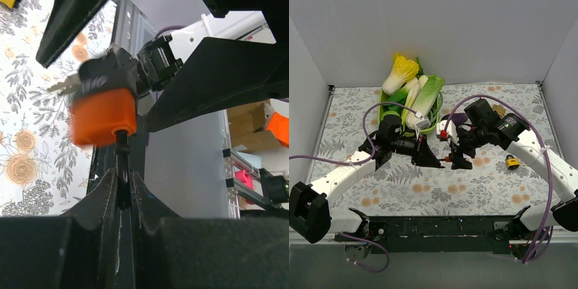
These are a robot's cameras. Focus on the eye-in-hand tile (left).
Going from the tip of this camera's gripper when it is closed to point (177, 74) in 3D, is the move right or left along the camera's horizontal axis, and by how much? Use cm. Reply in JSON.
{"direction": "right", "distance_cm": 3.6}

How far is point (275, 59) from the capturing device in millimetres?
127

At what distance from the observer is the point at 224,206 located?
2.388 ft

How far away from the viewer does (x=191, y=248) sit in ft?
0.11

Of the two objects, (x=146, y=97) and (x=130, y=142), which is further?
(x=146, y=97)

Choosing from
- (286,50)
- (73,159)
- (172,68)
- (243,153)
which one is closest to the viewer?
(286,50)

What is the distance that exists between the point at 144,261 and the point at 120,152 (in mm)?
74

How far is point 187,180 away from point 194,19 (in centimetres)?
46.7

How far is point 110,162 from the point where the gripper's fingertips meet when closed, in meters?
0.29

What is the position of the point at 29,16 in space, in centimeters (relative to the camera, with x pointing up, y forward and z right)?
(22.0, 38.8, -19.7)

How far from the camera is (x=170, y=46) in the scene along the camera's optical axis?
0.41 meters

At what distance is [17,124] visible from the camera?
322mm

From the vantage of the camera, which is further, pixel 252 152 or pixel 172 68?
pixel 252 152

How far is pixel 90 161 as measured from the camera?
0.40m

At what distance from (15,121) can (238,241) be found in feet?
1.15

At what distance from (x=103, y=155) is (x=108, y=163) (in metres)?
0.02

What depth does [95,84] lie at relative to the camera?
14.5 centimetres

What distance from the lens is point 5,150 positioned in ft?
0.98

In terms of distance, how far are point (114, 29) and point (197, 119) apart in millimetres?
365

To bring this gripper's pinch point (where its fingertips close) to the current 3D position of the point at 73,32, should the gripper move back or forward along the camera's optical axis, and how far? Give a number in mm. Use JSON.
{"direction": "back", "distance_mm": 48}

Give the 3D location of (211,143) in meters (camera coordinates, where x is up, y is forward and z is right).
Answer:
(0.003, 0.786, 0.217)

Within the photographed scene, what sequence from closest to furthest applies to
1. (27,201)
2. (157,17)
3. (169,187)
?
(27,201) → (169,187) → (157,17)

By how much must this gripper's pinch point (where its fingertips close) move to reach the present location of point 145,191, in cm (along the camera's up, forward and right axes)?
(-0.1, -4.4, 1.3)

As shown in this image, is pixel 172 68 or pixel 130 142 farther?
pixel 130 142

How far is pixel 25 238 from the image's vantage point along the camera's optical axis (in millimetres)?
31

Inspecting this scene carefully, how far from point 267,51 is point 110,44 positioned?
0.46 metres

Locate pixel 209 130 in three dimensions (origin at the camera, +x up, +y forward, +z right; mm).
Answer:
(45, 802, 215)
